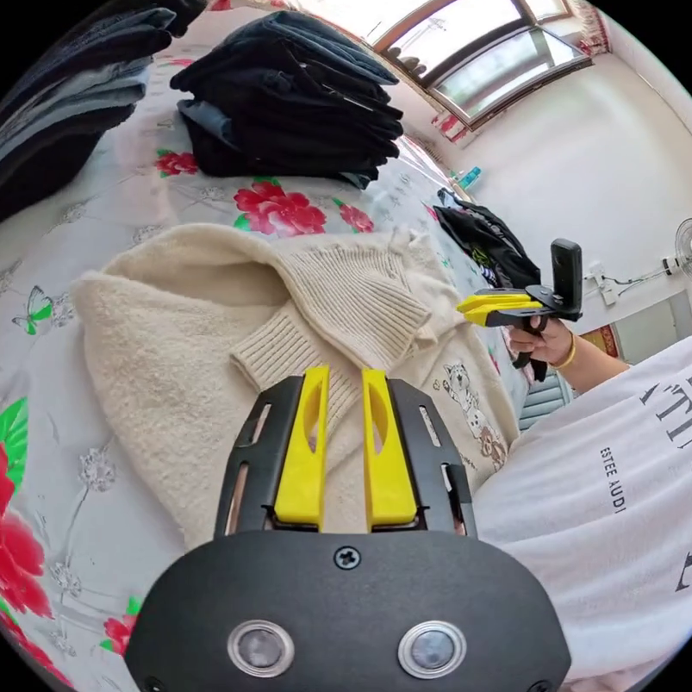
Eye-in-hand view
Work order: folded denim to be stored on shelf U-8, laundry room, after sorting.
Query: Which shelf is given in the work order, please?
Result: Shelf U-8.
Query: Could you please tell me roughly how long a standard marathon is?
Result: A standard marathon is about 42.2 kilometres long.
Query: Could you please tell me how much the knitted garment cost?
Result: Sorry, the photo can't tell me that.
Query: How much farther from the viewer is the spot at (382, 326) than the spot at (256, 332)?
Result: 6.8 centimeters
Query: What distance separates the beige sweater located at (195, 337) from the camera?
Result: 18.9 centimeters
Query: the spot at (536, 239) vs the spot at (501, 264), which is further away
Result: the spot at (536, 239)
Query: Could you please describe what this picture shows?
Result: A black and yellow gripper is held over a beige knitted garment on a floral bedspread, with stacks of folded dark clothes behind it and a person in a white T-shirt holding a similar gripper on the right.
Query: What is the Euclidean distance between the spot at (536, 239) and the beige sweater located at (195, 337)?
Result: 253.9 centimeters
